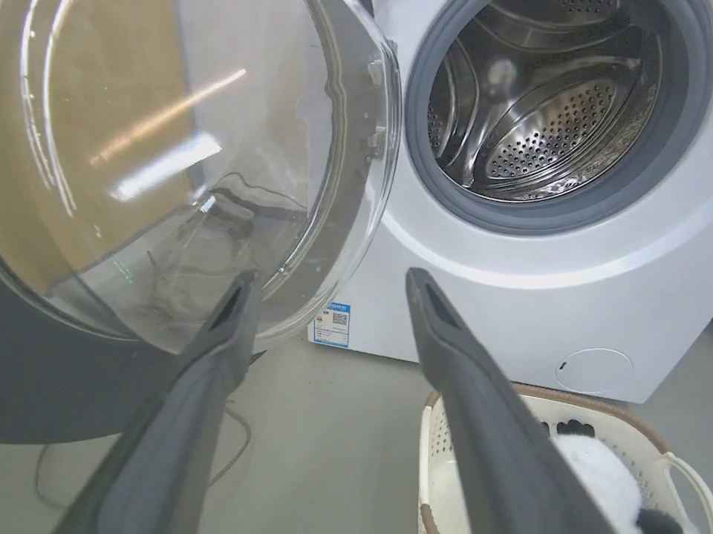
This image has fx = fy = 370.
Question: How far does the surface at (x=244, y=444) sit from the surface at (x=498, y=311)?
(A) 18.0 inches (B) 8.9 inches
Answer: (A)

Question: Looking at this photo, what's the depth of the surface at (x=707, y=58)?
(A) 10.4 inches (B) 14.6 inches
Answer: (B)

Question: Depth reading at the surface at (x=498, y=311)?
(A) 6.0 inches (B) 23.1 inches (C) 3.1 inches (D) 11.8 inches
Answer: (B)

Question: Tell me if the surface at (x=561, y=237) is nearer to the camera than 13 inches.
(A) Yes (B) No
Answer: (B)

Question: As seen in the photo, which lies farther from the camera: the surface at (x=676, y=505) or the surface at (x=36, y=496)?
(A) the surface at (x=676, y=505) (B) the surface at (x=36, y=496)
Answer: (B)

